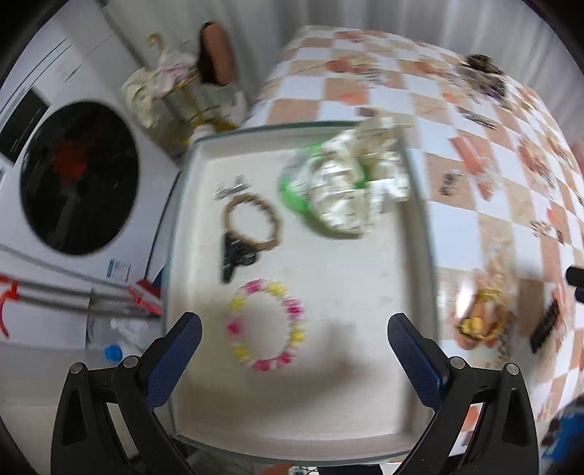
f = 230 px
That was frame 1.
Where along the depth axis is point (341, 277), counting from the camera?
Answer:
About 17.7 cm.
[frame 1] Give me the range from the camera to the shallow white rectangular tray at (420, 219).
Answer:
About 15.8 cm.
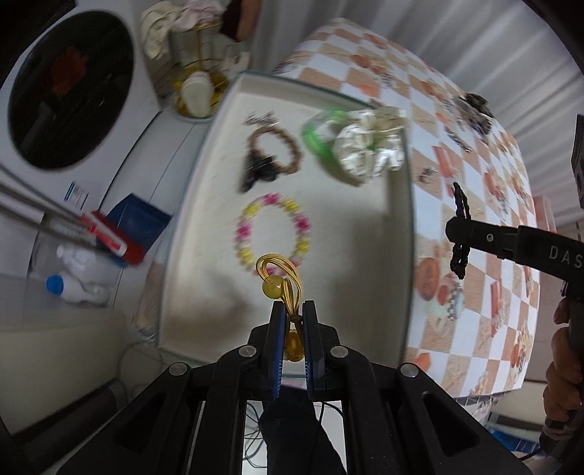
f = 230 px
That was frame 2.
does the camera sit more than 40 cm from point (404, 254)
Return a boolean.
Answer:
False
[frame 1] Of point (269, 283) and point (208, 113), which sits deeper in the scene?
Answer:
Point (208, 113).
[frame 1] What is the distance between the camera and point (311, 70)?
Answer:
About 27.1 cm.
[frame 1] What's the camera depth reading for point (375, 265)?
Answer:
About 17.7 cm.
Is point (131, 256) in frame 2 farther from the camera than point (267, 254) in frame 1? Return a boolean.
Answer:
True
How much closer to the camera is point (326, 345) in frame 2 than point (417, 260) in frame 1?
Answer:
7.9 cm.
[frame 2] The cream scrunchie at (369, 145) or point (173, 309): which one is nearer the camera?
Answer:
Point (173, 309).
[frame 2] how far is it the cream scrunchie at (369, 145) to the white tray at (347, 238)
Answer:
About 10.4 cm.
